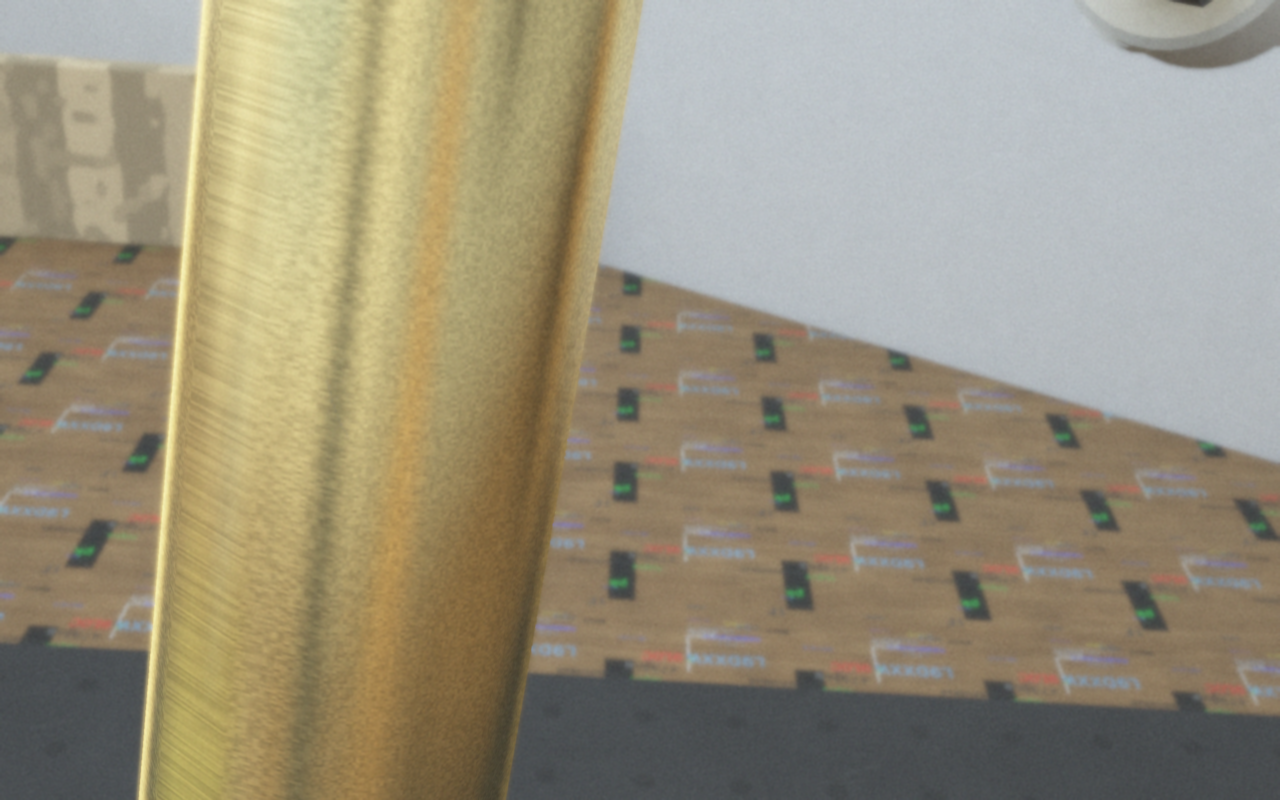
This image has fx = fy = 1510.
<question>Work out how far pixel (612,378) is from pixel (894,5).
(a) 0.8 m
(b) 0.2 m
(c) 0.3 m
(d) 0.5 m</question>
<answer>a</answer>
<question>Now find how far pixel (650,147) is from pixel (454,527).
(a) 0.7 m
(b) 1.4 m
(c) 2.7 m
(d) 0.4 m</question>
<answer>c</answer>
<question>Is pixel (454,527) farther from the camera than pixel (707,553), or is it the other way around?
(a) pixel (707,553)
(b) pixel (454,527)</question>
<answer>a</answer>
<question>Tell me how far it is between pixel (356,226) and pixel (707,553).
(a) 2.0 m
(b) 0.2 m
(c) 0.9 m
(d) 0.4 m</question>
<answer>a</answer>
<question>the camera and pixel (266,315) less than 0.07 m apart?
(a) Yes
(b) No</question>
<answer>b</answer>
